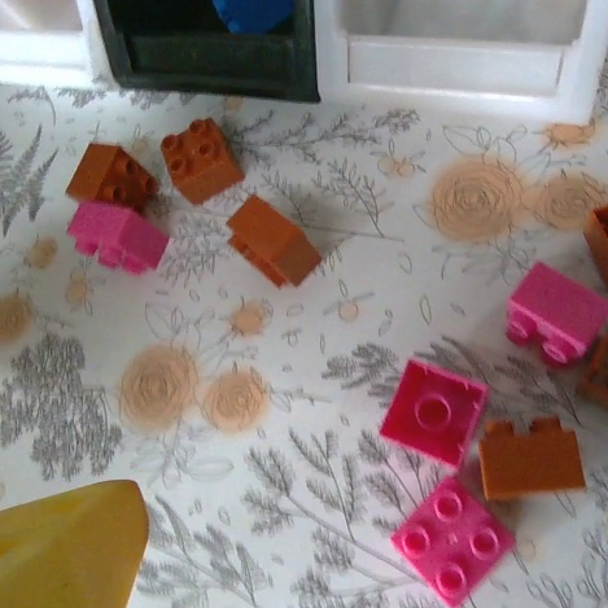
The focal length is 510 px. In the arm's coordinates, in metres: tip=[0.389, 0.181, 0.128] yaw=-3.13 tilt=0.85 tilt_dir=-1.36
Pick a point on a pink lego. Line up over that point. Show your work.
Pink lego: at (453, 541)
Where the gripper would land: (433, 508)
Offset right in the picture: about 0.006 m
Offset up in the picture: about -0.011 m
Picture right, in the arm's axes = (cos(yaw), sin(yaw)) = (cos(-3.13), sin(-3.13)) = (-1.000, -0.012)
Picture up, in the arm's axes = (-sin(yaw), cos(yaw)) = (0.012, -1.000)
Move = offset right * picture right + offset up * picture up = 0.006 * (-1.000, -0.012) + (-0.011) * (0.012, -1.000) = (-0.006, 0.011) m
New position = tip + move = (0.389, 0.181) + (-0.006, 0.011) = (0.383, 0.192) m
Length of the move = sqrt((-0.006)^2 + 0.011^2) = 0.013 m
Lined up before moving (within 0.02 m)? 0.013 < 0.02, so yes
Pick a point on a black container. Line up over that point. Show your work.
Black container: at (165, 44)
Where the gripper would land: (433, 508)
Offset right in the picture: about -0.118 m
Offset up in the picture: about 0.218 m
Picture right, in the arm's axes = (cos(yaw), sin(yaw)) = (cos(-3.13), sin(-3.13)) = (-1.000, -0.012)
Picture up, in the arm's axes = (-sin(yaw), cos(yaw)) = (0.012, -1.000)
Move = offset right * picture right + offset up * picture up = -0.118 * (-1.000, -0.012) + 0.218 * (0.012, -1.000) = (0.121, -0.217) m
New position = tip + move = (0.389, 0.181) + (0.121, -0.217) = (0.510, -0.036) m
Length of the move = sqrt(0.121^2 + (-0.217)^2) = 0.248 m
Lined up before moving (within 0.02 m)? 0.248 >= 0.02, so no
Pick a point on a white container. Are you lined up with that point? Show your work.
White container: at (525, 58)
Where the gripper would land: (433, 508)
Offset right in the picture: about 0.050 m
Offset up in the picture: about 0.167 m
Picture right, in the arm's axes = (cos(yaw), sin(yaw)) = (cos(-3.13), sin(-3.13)) = (-1.000, -0.012)
Picture up, in the arm's axes = (-sin(yaw), cos(yaw)) = (0.012, -1.000)
Move = offset right * picture right + offset up * picture up = 0.050 * (-1.000, -0.012) + 0.167 * (0.012, -1.000) = (-0.048, -0.168) m
New position = tip + move = (0.389, 0.181) + (-0.048, -0.168) = (0.341, 0.013) m
Length of the move = sqrt((-0.048)^2 + (-0.168)^2) = 0.175 m
Lined up (within 0.02 m)? 0.175 >= 0.02, so no
